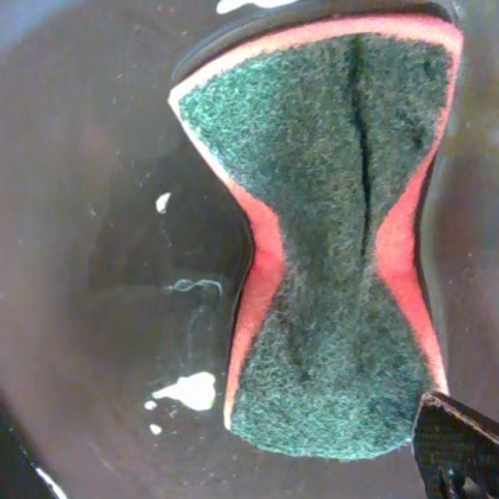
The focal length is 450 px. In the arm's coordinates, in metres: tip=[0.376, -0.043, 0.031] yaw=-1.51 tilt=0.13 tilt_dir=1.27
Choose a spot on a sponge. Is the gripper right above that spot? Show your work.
Sponge: at (312, 110)
Going straight down, the gripper lands at: (209, 333)
Error right in the image ≈ 0.020 m
Error up in the image ≈ 0.061 m
Image right, in the arm's axes = (cos(yaw), sin(yaw)) = (cos(-1.51), sin(-1.51)) = (0.061, -0.998)
Image up, in the arm's axes = (-sin(yaw), cos(yaw)) = (0.998, 0.061)
Move = error right × image right + error up × image up = 0.020 × (0.061, -0.998) + 0.061 × (0.998, 0.061) = (0.062, -0.016) m
New position = tip + move = (0.376, -0.043) + (0.062, -0.016) = (0.438, -0.059) m
Distance to move = √(0.062² + (-0.016)²) = 0.064 m
Lined up (within 0.02 m)? 0.064 ≥ 0.02, so no
